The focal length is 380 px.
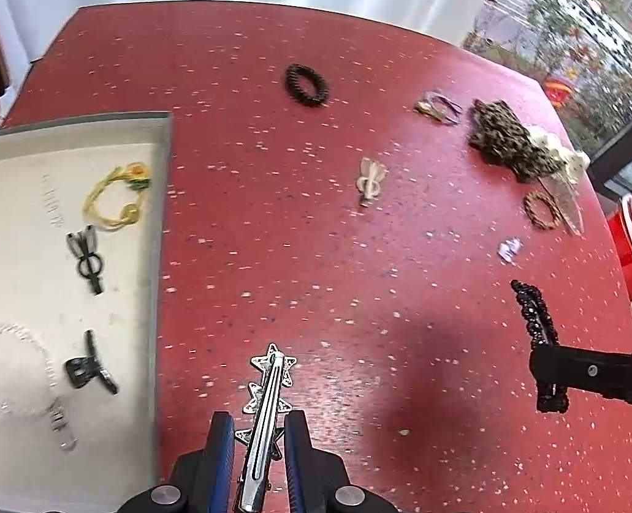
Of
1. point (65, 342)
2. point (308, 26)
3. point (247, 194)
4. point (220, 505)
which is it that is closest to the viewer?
point (220, 505)

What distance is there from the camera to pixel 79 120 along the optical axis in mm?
249

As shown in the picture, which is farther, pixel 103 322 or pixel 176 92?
pixel 176 92

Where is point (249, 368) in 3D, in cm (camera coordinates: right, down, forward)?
(-4.2, 7.1, 23.2)

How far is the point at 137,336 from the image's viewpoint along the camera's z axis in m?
0.218

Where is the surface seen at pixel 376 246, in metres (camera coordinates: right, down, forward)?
(0.048, -0.009, 0.298)

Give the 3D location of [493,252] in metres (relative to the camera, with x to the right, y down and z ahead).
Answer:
(0.168, -0.010, 0.332)

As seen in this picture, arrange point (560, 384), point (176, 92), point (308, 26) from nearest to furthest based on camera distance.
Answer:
point (560, 384) → point (176, 92) → point (308, 26)

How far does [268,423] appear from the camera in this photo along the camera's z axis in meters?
0.115

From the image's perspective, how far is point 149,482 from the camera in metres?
0.181

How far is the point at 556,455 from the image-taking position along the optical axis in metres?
0.262

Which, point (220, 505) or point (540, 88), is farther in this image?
point (540, 88)

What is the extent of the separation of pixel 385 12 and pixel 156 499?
70.4 cm

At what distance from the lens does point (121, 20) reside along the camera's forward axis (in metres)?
0.379

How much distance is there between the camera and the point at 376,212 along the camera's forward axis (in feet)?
1.026

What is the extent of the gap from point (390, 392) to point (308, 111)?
0.261m

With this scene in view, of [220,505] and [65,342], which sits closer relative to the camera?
[220,505]

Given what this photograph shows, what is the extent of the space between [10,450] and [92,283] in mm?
131

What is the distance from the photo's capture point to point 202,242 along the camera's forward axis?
0.263 m

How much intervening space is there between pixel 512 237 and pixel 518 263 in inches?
1.13

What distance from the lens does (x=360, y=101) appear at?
37.7 cm

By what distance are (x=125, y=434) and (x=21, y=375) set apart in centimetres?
8.5

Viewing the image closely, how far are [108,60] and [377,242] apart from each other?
13.55 inches
